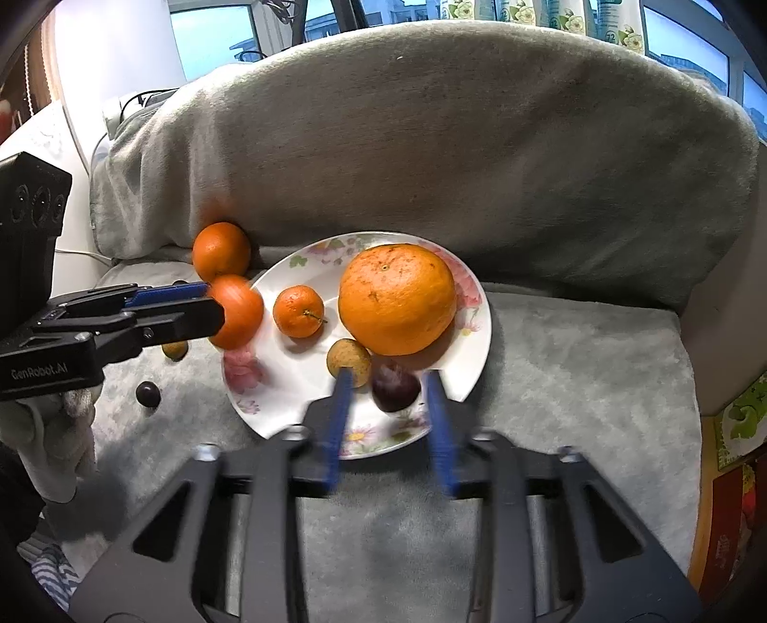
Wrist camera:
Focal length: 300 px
Prompt: Depth-wise, which is further back, the big orange at 398,291 or the flowered plate?
1. the big orange
2. the flowered plate
Response: 2. the flowered plate

Prompt: Any idea how wide the big orange at 398,291 is?
1. 192 mm
2. 136 mm
3. 96 mm
4. 67 mm
Response: 4. 67 mm

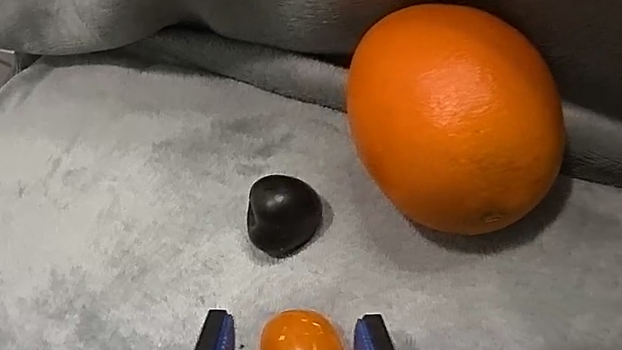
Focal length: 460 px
Prompt: Depth-wise, which is further back, the small orange fruit at 299,343 or the dark fruit at 283,205?
1. the small orange fruit
2. the dark fruit
Response: 2. the dark fruit

Prompt: Any idea how wide the dark fruit at 283,205 is?
1. 43 mm
2. 15 mm
3. 25 mm
4. 75 mm
Response: 3. 25 mm

